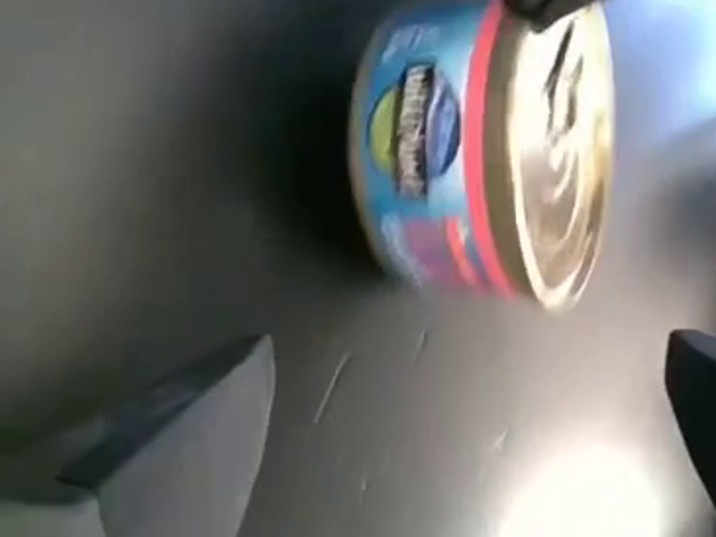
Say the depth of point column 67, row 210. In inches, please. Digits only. 5.7
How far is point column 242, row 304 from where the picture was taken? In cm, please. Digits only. 16.4
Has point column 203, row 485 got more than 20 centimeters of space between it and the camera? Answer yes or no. No.
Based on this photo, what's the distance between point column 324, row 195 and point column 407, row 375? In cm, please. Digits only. 5.8
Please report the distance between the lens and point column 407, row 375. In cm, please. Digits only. 19.0
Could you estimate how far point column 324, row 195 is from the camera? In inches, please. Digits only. 7.1
